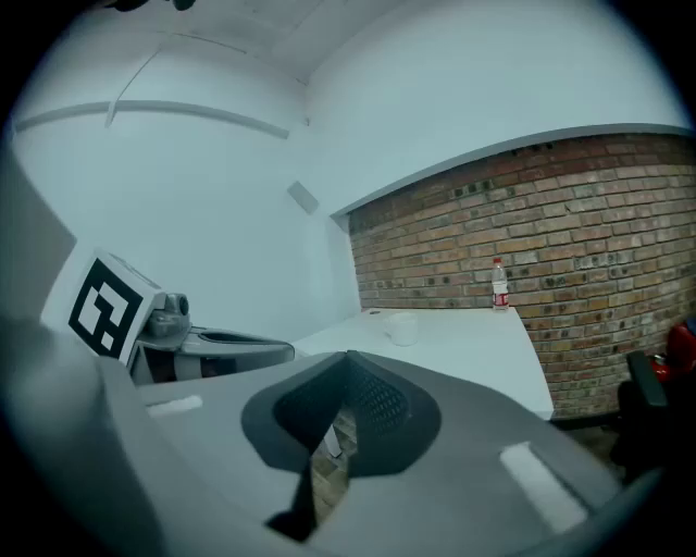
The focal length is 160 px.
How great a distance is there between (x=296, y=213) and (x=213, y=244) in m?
0.546

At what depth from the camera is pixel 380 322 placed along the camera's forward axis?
2.532 feet

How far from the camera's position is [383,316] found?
86.6 centimetres

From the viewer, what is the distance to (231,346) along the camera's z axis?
0.109 m

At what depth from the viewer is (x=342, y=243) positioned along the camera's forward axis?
1101 mm

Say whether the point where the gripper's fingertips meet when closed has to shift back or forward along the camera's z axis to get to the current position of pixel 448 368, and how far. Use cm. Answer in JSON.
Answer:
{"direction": "forward", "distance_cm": 22.3}

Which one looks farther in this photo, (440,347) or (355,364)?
(440,347)

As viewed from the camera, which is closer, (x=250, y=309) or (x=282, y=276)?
(x=250, y=309)

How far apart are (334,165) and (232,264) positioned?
2.817 feet

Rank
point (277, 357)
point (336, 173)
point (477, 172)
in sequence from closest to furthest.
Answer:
point (277, 357), point (477, 172), point (336, 173)

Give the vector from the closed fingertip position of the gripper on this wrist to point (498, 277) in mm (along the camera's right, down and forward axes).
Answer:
(602, -47, 414)

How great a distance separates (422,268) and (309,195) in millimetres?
818

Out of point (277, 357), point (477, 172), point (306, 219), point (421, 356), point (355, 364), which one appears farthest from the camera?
point (306, 219)

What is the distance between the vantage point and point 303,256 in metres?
1.055

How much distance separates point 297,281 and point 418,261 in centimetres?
72.5

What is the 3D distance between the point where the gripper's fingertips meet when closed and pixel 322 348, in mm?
539

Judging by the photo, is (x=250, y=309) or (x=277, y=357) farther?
(x=250, y=309)

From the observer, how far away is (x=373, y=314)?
0.922m

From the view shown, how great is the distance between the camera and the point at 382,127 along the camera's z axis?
0.693m

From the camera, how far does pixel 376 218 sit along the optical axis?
3.224 ft

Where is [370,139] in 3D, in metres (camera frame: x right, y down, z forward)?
(0.118, -0.756, 0.752)

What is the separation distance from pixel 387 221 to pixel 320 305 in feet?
2.278

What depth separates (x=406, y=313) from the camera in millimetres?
561

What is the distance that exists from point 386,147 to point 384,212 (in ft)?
1.197

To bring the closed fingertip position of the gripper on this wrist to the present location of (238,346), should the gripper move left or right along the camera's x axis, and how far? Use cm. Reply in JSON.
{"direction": "left", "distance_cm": 8.3}

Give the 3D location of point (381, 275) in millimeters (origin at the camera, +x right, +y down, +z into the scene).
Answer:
(201, -3, 1009)

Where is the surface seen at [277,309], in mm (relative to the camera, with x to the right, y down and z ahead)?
(-418, 195, 913)
